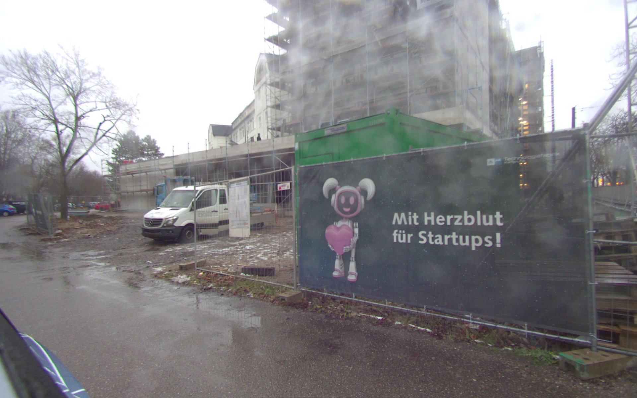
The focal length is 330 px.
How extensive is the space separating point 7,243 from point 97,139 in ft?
30.8

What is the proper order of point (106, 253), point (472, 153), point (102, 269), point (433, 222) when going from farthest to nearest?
point (106, 253) > point (102, 269) > point (472, 153) > point (433, 222)

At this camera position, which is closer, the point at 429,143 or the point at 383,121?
the point at 383,121

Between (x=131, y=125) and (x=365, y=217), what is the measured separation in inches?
832

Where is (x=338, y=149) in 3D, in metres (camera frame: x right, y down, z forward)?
(0.46, -0.85, 6.02)

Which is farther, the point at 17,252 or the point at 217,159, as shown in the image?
the point at 217,159

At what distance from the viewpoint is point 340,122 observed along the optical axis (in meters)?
5.95

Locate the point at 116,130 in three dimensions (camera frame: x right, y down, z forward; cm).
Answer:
(-1289, -429, 2163)

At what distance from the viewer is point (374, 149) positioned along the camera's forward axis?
5.37 metres

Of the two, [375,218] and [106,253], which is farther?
[106,253]

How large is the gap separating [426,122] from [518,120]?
64.1 metres

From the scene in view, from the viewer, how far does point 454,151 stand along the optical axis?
643 centimetres

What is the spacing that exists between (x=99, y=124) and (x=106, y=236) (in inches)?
334

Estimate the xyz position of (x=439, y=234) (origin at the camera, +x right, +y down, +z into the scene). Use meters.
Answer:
(1.39, 0.39, 3.63)

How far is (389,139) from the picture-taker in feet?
16.9

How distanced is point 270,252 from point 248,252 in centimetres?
67

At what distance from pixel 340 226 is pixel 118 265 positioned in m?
6.83

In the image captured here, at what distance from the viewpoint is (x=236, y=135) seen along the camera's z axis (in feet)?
249

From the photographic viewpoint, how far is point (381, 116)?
521 centimetres

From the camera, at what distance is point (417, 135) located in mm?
5553

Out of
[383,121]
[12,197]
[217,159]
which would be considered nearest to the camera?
[383,121]

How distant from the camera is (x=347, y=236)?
4422 millimetres

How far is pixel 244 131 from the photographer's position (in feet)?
230
